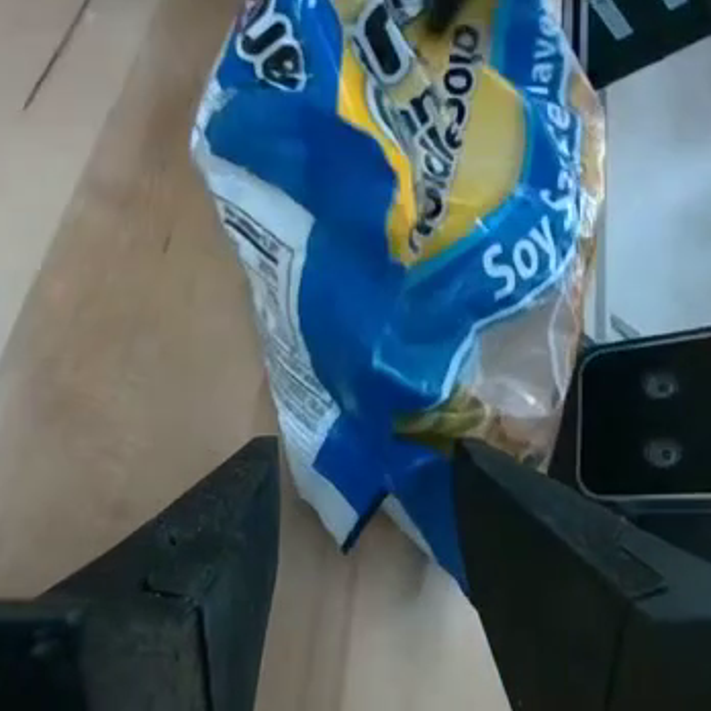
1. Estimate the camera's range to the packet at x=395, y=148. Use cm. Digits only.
10.3
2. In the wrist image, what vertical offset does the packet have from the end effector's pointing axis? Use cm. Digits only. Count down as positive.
-5.0
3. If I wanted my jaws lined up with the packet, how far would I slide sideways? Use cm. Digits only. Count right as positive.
0.3
